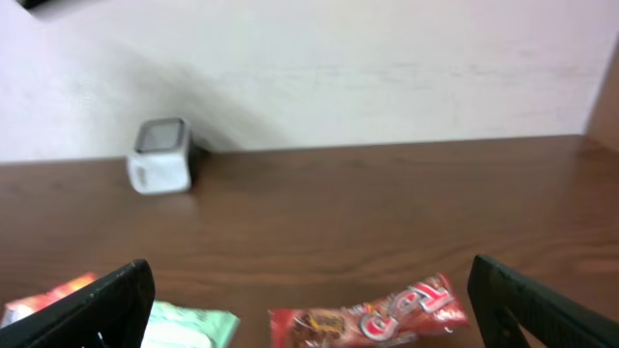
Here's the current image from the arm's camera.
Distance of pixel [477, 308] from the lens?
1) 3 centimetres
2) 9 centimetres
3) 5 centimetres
2
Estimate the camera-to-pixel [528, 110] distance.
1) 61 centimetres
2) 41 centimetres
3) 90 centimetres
1
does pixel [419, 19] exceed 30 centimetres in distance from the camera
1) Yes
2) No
1
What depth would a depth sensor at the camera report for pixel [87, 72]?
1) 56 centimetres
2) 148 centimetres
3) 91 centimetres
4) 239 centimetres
1
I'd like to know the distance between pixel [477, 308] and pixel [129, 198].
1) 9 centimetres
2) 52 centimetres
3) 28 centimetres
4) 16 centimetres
2
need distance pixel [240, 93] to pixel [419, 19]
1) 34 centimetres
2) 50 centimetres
1
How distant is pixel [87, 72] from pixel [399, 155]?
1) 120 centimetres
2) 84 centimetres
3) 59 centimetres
3
